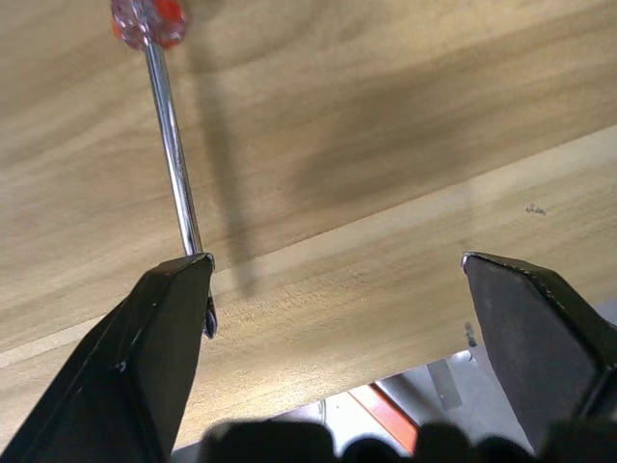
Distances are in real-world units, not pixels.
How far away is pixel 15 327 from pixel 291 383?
0.347 feet

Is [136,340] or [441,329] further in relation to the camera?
[441,329]

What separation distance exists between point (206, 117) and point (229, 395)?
3.93 inches

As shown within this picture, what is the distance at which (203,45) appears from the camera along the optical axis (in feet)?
0.43

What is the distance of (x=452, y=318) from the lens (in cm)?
13.3

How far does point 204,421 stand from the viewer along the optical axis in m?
0.14

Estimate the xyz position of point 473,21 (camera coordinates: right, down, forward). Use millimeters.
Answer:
(55, -70, 124)

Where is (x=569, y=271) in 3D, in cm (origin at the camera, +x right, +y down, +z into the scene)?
(9.1, 1.3, 13.1)

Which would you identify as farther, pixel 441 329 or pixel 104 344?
pixel 441 329

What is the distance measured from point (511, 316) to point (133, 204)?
0.12 m

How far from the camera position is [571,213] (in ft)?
0.42

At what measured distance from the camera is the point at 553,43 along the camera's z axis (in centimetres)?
12.4

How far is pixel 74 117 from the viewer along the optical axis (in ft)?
0.44

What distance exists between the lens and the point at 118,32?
122 mm

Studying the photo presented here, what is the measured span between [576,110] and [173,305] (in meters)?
0.14

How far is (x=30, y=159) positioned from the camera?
137 mm

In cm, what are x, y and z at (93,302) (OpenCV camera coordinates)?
(-7.8, 2.5, 13.8)

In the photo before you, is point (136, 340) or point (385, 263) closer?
point (136, 340)

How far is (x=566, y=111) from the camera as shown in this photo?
0.410 feet

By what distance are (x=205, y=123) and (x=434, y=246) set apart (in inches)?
3.50

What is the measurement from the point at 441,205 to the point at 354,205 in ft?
0.10
